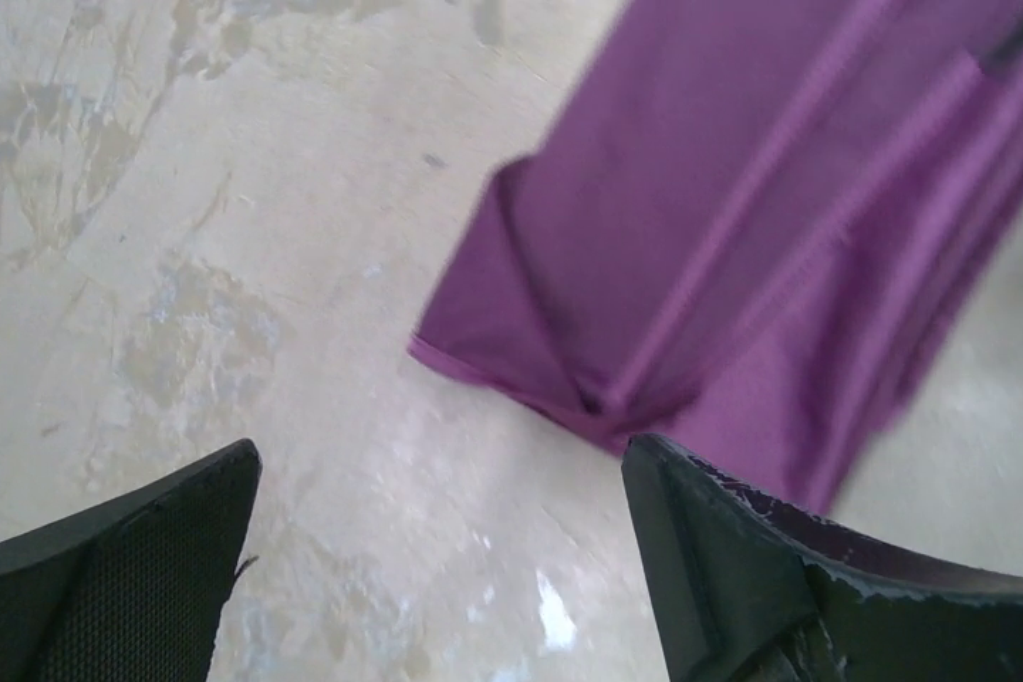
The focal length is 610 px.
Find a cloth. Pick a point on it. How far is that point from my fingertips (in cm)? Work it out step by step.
Where the fingertips would meet: at (450, 450), depth ≈ 14.8 cm
Cloth: at (718, 263), depth ≈ 21.9 cm
Ahead = object depth - fingertip depth = 21.9 - 14.8 = 7.1 cm
Right of the fingertips ≈ 9.3 cm
Down from the fingertips ≈ -5.5 cm
Straight-line distance = √(ahead² + right² + down²) = √(7.1² + 9.3² + (-5.5)²) = 12.9 cm
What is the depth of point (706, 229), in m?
0.220
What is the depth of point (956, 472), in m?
0.202
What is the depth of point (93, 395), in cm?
30.2
